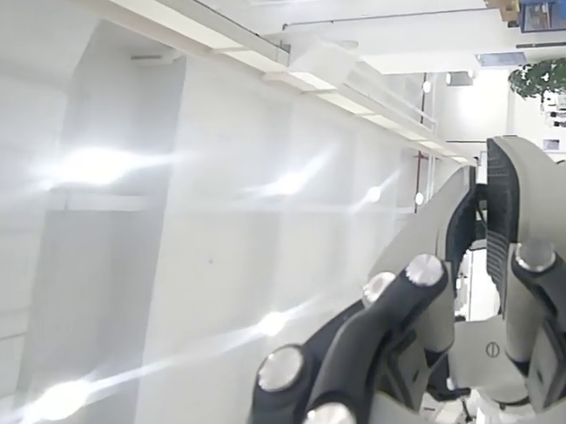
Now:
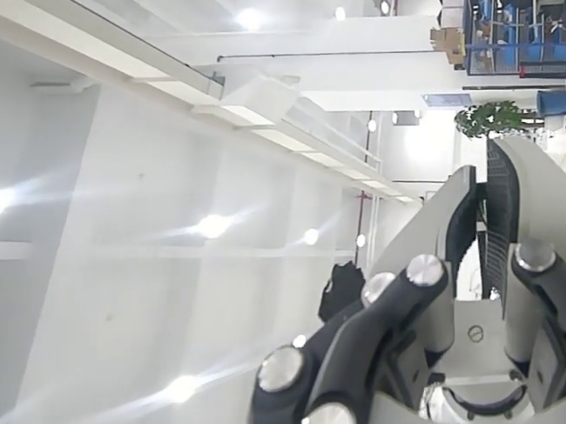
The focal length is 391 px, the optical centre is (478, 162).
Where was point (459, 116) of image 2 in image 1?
[513, 75]
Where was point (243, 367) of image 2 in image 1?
[319, 309]
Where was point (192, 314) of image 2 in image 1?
[277, 261]
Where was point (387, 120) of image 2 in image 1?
[441, 81]
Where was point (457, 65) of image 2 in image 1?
[511, 22]
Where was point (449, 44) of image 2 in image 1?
[503, 0]
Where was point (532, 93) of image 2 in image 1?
out of view
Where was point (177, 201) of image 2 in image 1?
[257, 161]
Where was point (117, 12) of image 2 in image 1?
out of view
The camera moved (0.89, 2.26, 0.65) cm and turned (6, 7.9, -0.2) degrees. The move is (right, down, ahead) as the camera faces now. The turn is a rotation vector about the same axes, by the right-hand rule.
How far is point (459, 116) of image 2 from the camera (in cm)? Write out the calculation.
Match in image 1: (513, 75)
Lens distortion: small
Without the rotation = (513, 75) rotated by (-6, -7.9, 0.2) degrees = (459, 117)
Parallax in y = 117 − 116 = 1 px, too small to triangulate
Depth ≈ 637.8 cm
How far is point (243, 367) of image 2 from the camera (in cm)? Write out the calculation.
Match in image 1: (319, 309)
Lens distortion: small
Without the rotation = (319, 309) rotated by (-6, -7.9, 0.2) degrees = (241, 370)
Parallax in y = 370 − 367 = 3 px, too small to triangulate
Depth ≈ 496.1 cm
